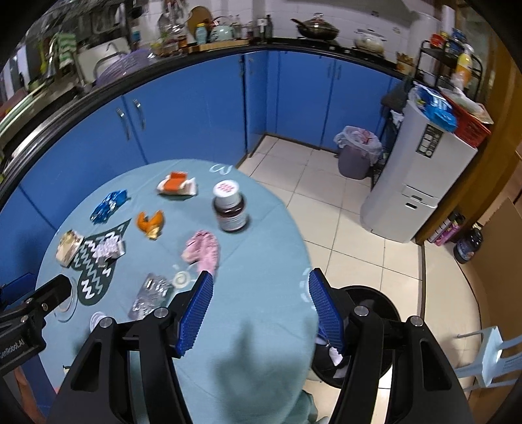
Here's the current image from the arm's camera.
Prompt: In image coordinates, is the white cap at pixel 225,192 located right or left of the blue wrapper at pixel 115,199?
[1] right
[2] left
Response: [1] right

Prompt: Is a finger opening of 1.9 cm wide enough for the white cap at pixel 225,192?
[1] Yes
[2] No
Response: [2] No

